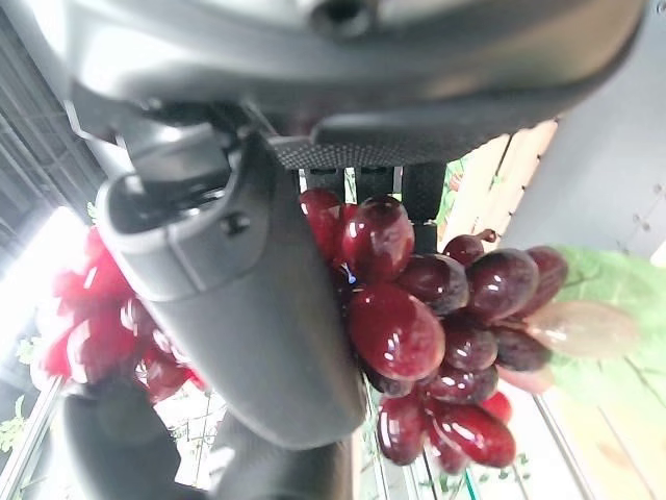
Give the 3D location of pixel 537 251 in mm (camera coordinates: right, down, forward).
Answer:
(79, -2, 119)

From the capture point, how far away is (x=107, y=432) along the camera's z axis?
5.56 inches

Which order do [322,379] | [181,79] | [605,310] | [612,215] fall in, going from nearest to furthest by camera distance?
[181,79] → [322,379] → [605,310] → [612,215]

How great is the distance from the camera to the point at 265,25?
38 millimetres

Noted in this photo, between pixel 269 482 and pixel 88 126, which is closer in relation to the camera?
pixel 88 126

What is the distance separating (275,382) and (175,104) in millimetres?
51

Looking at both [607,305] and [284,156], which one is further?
[607,305]

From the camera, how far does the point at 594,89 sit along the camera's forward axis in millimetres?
50

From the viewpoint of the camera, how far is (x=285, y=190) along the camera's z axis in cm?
5.6

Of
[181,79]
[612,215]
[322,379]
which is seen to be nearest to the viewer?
[181,79]

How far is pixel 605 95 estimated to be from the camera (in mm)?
420

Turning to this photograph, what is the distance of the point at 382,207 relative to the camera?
8.9cm

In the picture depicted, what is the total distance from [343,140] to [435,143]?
0.018 m

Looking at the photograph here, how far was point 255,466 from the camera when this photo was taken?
125mm

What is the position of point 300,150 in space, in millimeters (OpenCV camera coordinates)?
(-7, -24, 69)

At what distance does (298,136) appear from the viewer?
0.061 metres

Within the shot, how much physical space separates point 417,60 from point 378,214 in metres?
0.048

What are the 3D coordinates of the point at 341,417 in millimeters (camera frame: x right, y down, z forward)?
(3, 38, 75)

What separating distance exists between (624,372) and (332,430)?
11.2cm

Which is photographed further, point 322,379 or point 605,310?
point 605,310

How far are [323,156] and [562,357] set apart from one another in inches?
4.31

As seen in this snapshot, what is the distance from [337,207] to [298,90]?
6.1 cm

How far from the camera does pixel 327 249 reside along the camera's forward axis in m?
0.100
